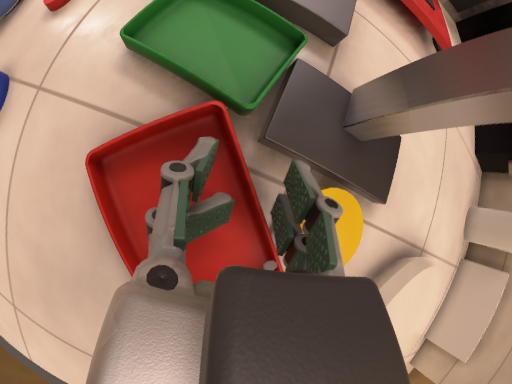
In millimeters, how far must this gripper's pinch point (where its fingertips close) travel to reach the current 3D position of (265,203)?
53

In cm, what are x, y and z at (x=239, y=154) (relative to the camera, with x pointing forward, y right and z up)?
(14.8, -1.2, 2.7)

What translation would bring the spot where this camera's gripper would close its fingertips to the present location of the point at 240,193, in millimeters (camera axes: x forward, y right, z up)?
(39, -7, -1)

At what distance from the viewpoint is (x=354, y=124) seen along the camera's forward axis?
6.26 inches

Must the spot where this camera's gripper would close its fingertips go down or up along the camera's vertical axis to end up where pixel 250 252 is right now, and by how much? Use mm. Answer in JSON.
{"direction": "down", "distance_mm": 55}

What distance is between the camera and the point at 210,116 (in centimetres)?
16.1

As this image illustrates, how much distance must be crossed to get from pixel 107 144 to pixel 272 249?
0.504ft

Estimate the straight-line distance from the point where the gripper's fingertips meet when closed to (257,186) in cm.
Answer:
4.7

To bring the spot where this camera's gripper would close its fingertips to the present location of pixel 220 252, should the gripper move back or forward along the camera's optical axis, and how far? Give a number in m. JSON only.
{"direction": "forward", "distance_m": 0.039}

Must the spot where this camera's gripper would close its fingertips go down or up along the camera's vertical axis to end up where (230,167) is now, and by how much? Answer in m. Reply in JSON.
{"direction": "up", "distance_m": 0.021}

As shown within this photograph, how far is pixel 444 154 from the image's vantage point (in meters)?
0.28

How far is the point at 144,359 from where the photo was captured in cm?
2.6

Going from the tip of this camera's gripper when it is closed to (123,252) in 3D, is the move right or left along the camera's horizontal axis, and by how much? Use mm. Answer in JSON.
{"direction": "left", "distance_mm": 97}

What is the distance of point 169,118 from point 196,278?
0.14 metres

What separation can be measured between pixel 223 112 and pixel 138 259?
142mm

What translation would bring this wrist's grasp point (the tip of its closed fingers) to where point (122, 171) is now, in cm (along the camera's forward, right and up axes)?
(1.1, -10.7, 1.7)

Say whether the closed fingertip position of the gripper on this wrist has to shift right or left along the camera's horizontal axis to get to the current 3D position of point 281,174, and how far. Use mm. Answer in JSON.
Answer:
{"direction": "right", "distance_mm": 30}

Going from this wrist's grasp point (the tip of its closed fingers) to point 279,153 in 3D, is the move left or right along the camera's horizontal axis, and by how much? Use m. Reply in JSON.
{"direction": "right", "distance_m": 0.028}

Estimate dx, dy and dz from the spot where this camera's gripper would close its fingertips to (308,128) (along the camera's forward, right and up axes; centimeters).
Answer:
(3.1, 5.2, 5.5)

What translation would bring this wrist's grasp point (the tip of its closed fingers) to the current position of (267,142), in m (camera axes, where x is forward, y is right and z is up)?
(0.030, 0.016, 0.041)
